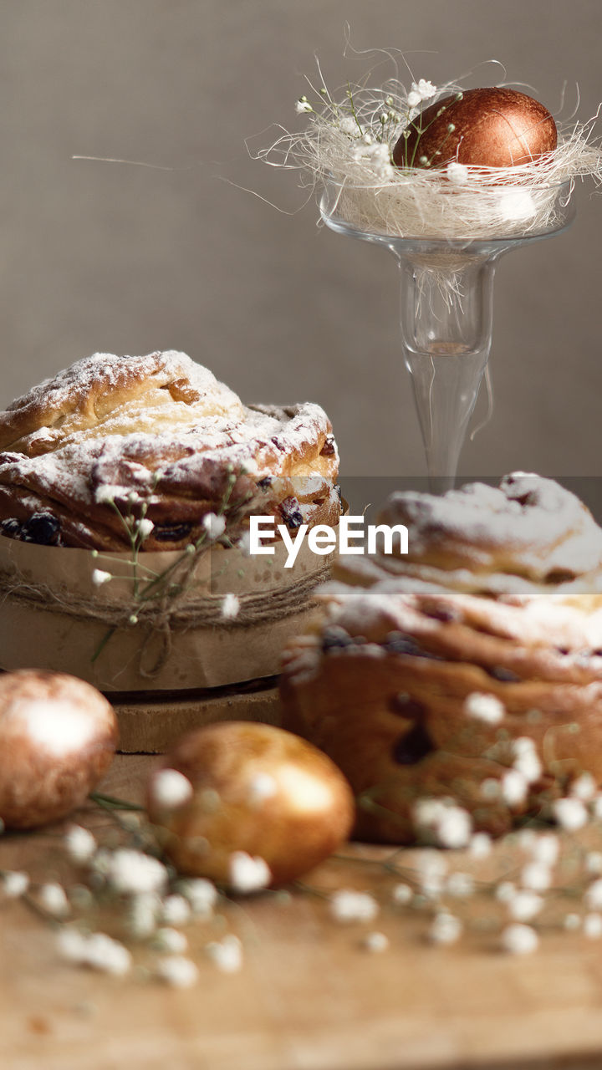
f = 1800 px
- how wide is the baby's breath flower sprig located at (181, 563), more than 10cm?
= nope
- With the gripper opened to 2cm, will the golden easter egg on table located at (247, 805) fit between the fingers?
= nope
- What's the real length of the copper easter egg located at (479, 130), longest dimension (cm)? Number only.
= 5.7
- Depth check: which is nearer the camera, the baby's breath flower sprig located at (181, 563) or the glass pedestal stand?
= baby's breath flower sprig
